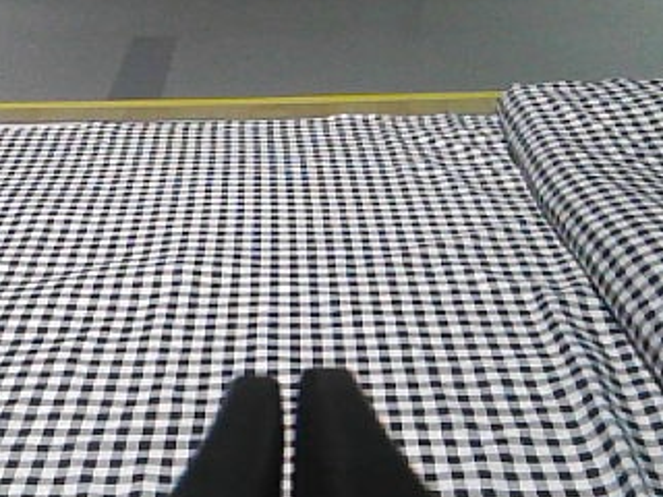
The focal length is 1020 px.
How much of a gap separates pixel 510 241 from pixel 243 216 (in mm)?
308

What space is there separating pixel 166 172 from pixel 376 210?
0.955 feet

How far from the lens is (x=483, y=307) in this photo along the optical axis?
40.24 inches

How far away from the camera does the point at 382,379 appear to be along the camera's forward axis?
0.916 metres

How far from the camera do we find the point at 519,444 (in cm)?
83.6

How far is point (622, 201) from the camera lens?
3.600 ft

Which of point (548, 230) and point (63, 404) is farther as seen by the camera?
point (548, 230)

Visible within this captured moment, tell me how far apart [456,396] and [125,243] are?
0.440m

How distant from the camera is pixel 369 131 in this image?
4.724 ft

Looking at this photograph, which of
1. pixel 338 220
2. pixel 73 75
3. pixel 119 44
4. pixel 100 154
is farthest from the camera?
pixel 119 44

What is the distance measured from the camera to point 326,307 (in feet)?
3.360

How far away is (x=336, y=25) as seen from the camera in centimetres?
362.9

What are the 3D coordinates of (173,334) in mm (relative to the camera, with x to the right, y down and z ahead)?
(-152, 82, 978)

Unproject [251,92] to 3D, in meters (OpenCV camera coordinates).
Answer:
(-0.241, -0.469, 3.048)

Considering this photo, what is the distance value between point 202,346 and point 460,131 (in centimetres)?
61.5

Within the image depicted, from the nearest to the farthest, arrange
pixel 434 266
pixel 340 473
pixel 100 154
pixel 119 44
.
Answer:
1. pixel 340 473
2. pixel 434 266
3. pixel 100 154
4. pixel 119 44

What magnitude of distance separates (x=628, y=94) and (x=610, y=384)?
58.5 cm

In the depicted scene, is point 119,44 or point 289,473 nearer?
point 289,473

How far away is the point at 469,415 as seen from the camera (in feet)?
2.857

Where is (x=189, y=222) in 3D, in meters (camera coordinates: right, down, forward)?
(-0.167, -0.030, 1.193)

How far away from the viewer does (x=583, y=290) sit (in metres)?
1.041

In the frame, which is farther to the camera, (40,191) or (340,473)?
(40,191)

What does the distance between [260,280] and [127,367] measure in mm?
193
